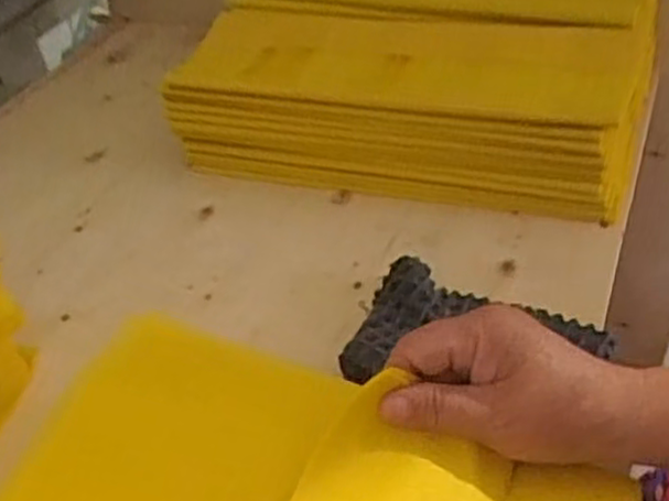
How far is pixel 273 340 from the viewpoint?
556 mm

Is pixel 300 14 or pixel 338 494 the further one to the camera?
pixel 300 14

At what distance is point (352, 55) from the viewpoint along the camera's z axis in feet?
2.333

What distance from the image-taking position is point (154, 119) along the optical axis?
82.1cm

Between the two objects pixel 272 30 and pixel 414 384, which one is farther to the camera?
pixel 272 30

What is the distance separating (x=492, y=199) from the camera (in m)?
0.648

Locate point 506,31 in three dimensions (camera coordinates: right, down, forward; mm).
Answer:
(145, -183, 697)

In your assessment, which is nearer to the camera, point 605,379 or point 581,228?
point 605,379

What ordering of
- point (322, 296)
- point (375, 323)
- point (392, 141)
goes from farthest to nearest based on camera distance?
point (392, 141), point (322, 296), point (375, 323)

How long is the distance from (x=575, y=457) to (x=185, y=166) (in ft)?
1.616

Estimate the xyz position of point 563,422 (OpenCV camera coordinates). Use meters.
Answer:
(0.099, 0.074, 0.342)

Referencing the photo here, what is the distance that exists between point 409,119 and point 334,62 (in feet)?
0.336

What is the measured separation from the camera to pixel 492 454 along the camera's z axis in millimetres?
356

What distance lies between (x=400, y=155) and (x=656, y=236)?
0.450 meters

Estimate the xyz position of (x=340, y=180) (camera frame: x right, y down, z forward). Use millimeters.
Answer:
(5, -58, 688)

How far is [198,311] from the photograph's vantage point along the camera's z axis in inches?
23.41

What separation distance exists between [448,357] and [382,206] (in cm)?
32.0

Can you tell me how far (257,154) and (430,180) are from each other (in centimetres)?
15.3

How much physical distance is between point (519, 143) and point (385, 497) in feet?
1.151

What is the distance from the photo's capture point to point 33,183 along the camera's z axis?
2.468 ft

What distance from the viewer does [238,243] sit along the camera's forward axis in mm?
644

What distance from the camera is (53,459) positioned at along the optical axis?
1.241ft

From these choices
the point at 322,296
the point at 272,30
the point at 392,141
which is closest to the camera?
the point at 322,296
